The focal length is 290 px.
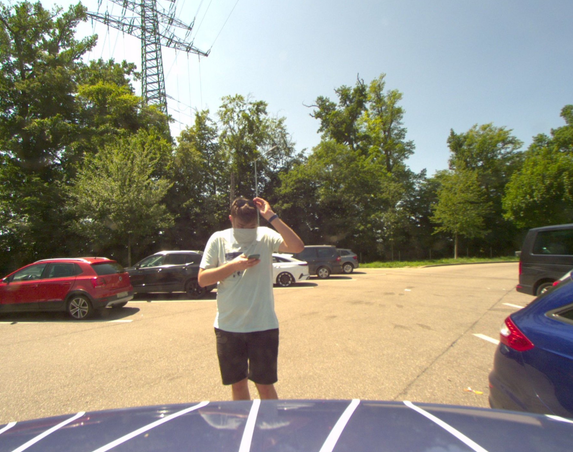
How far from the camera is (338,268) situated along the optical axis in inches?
582

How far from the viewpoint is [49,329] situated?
237 inches

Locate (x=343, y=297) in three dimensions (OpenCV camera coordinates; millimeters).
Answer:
(1836, 2380, 9705)

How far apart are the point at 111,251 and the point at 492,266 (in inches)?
1069

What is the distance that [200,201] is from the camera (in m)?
30.3

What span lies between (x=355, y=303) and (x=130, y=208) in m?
12.6

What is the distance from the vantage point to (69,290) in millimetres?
6240

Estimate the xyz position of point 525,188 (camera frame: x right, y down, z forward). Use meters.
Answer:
(20.34, -3.04, 27.88)

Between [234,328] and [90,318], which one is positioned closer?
[234,328]

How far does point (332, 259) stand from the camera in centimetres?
1479

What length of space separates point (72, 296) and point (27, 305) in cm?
120

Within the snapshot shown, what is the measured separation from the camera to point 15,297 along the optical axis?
245 inches

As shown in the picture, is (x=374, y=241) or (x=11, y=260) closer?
(x=11, y=260)

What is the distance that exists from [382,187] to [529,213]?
12054 millimetres

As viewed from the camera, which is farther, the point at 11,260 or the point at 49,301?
the point at 11,260

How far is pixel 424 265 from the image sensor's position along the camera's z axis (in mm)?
23052

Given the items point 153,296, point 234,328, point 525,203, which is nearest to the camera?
point 234,328

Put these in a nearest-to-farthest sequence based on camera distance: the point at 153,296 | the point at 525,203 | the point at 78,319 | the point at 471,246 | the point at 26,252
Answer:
1. the point at 78,319
2. the point at 153,296
3. the point at 26,252
4. the point at 525,203
5. the point at 471,246

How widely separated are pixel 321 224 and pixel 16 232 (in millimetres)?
24310

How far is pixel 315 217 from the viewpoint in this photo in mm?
30446

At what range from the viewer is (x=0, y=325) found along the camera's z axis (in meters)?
6.33

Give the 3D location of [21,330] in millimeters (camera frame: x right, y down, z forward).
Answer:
(-6077, 2370, 5939)

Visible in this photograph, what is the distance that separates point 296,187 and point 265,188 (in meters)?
3.69
